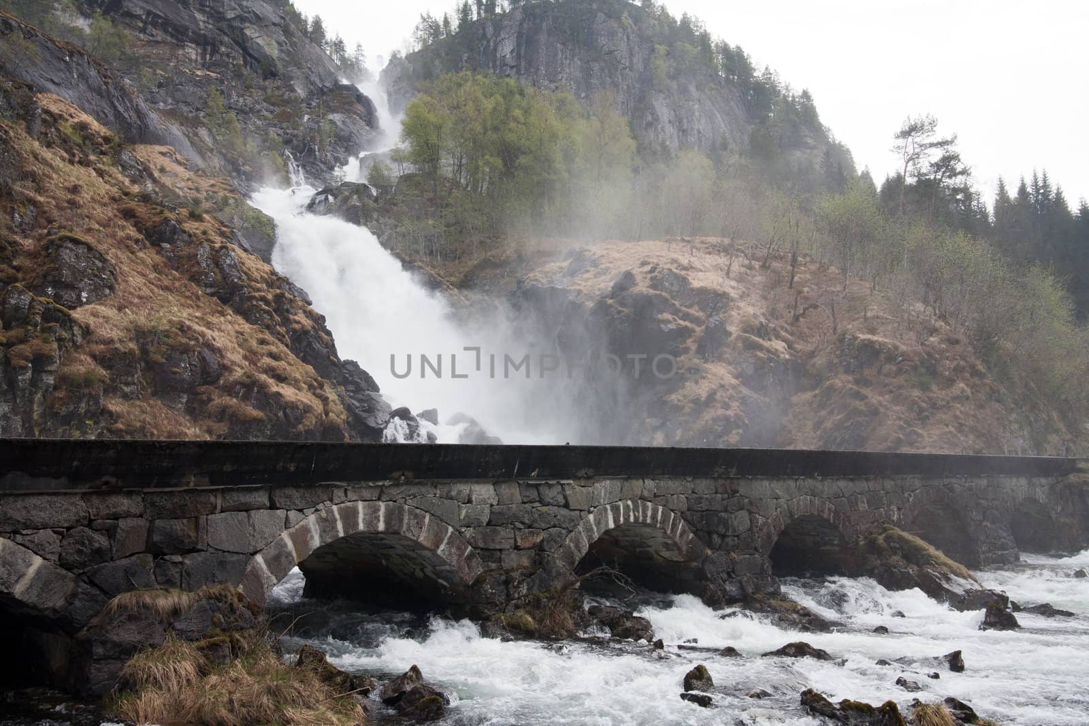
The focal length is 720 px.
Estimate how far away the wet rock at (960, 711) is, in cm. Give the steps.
Opposite edges: (948, 696), (965, 725)
Real size: about 31.6 cm
Apparent size = sqrt((965 - 948)^2 + (725 - 696)^2) = 34 px
Distance from the camera = focal length * real size / apparent size = 720 * 31.6 / 34 = 669.2 cm
